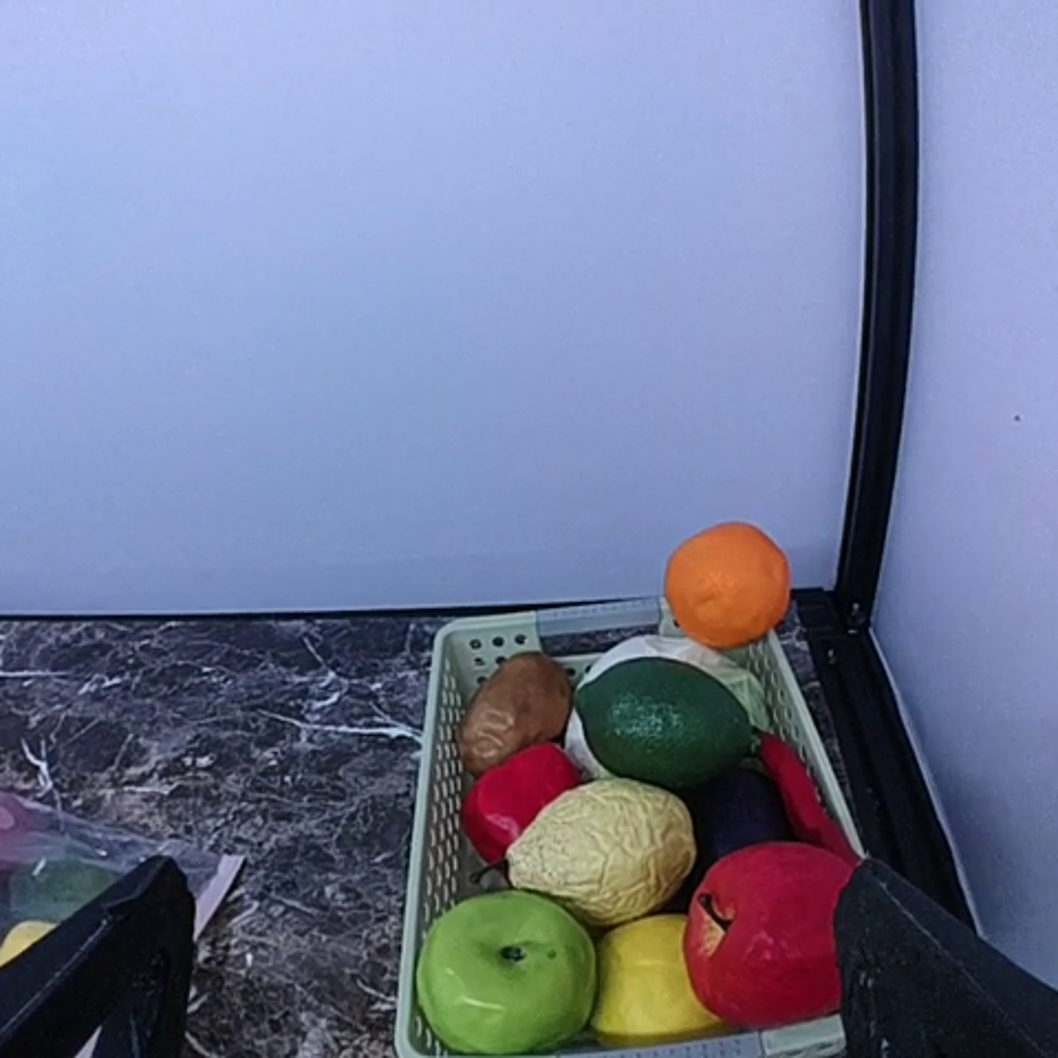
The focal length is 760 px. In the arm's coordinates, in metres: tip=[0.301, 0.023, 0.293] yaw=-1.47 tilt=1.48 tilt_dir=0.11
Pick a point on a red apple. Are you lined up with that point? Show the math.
Red apple: pixel (761, 948)
Spot straight below the gripper: below the image
Gap right in the image ≈ 0.069 m
Gap up in the image ≈ 0.068 m
Image right, in the arm's axes = (cos(yaw), sin(yaw)) = (cos(-1.47), sin(-1.47)) = (0.101, -0.995)
Image up, in the arm's axes = (-sin(yaw), cos(yaw)) = (0.995, 0.101)
Move = gap right * image right + gap up * image up = 0.069 * (0.101, -0.995) + 0.068 * (0.995, 0.101) = (0.075, -0.062) m
Goal = tip + move = (0.301, 0.023) + (0.075, -0.062) = (0.376, -0.039) m
Distance to move = sqrt(0.075^2 + (-0.062)^2) = 0.097 m
Lined up (within 0.02 m)? 0.097 >= 0.02, so no
